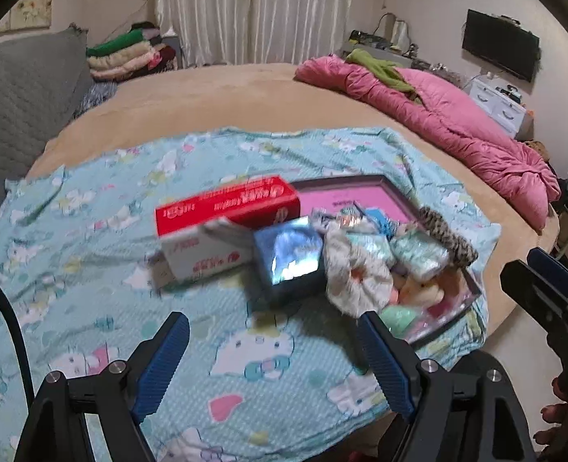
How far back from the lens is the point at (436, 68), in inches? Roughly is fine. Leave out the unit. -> 72
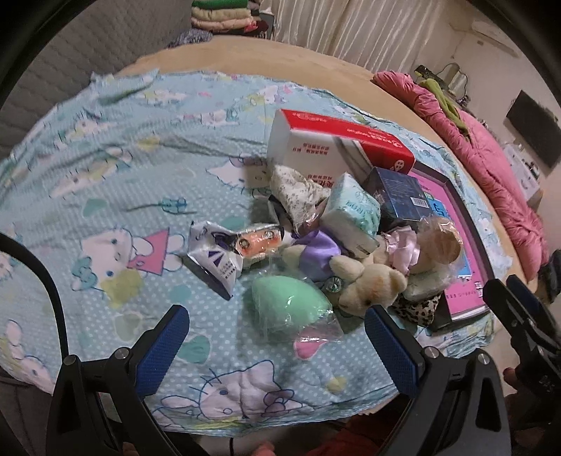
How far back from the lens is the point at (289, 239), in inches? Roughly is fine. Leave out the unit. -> 7
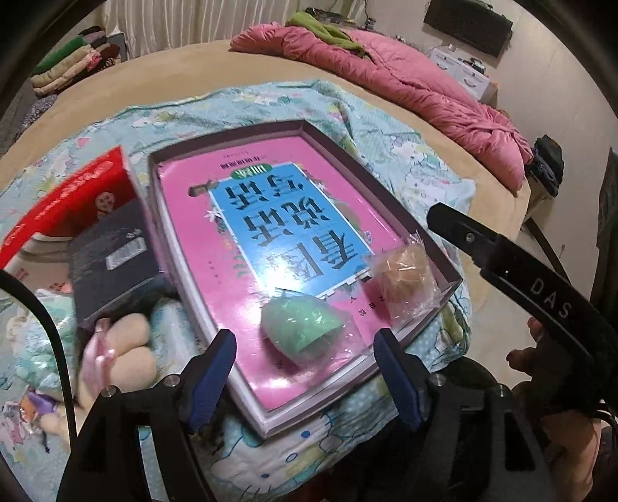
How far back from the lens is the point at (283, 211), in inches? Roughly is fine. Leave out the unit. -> 9
